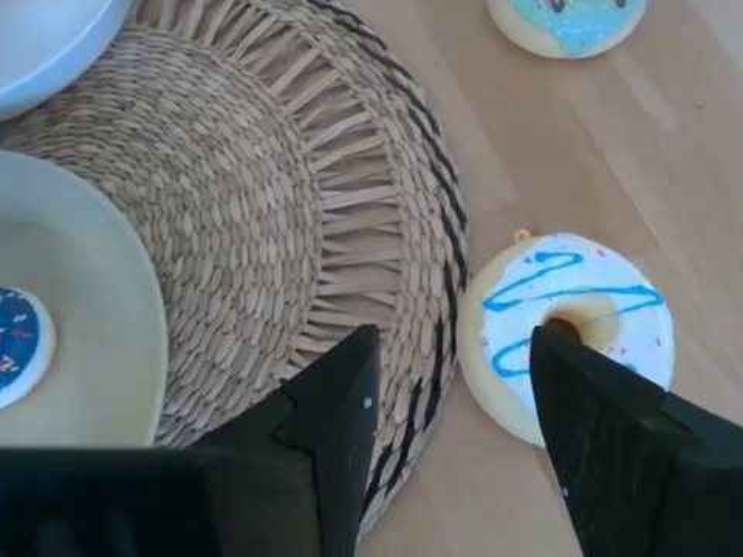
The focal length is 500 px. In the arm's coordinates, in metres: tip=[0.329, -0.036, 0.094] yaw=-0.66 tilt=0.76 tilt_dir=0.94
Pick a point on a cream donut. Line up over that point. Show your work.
Cream donut: at (638, 328)
Going straight down, the gripper lands at: (442, 422)
Error right in the image ≈ 0.073 m
Error up in the image ≈ 0.030 m
Image right, in the arm's axes = (cos(yaw), sin(yaw)) = (cos(-0.66), sin(-0.66)) = (0.790, -0.613)
Image up, in the arm's axes = (-sin(yaw), cos(yaw)) = (0.613, 0.790)
Move = error right * image right + error up * image up = 0.073 * (0.790, -0.613) + 0.030 * (0.613, 0.790) = (0.076, -0.021) m
Goal = tip + move = (0.329, -0.036) + (0.076, -0.021) = (0.405, -0.057) m
Length of the move = sqrt(0.076^2 + (-0.021)^2) = 0.079 m
Already lined up (within 0.02 m)? 0.079 >= 0.02, so no
